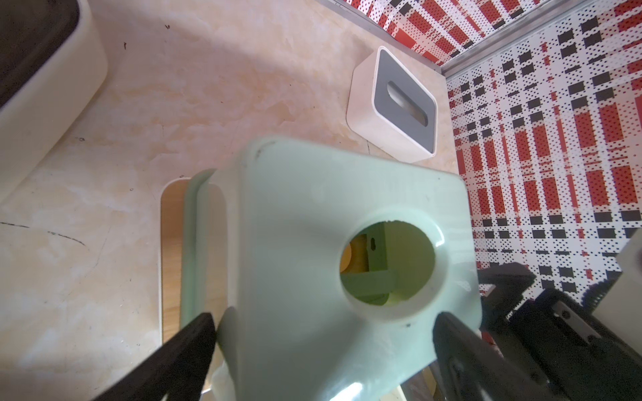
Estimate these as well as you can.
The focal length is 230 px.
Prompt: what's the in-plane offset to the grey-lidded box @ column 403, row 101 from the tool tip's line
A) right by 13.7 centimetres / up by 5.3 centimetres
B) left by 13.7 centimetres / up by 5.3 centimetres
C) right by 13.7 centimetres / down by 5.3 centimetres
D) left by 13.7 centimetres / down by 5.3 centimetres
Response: A) right by 13.7 centimetres / up by 5.3 centimetres

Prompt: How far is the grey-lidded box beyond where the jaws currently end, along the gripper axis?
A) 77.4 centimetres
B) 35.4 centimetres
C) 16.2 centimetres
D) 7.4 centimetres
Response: B) 35.4 centimetres

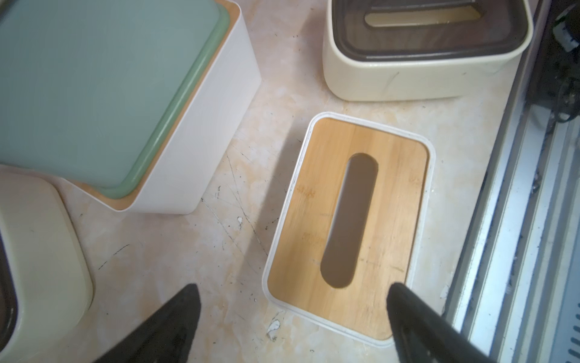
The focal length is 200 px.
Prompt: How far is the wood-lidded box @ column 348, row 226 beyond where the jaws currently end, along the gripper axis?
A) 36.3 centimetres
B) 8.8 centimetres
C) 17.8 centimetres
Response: B) 8.8 centimetres

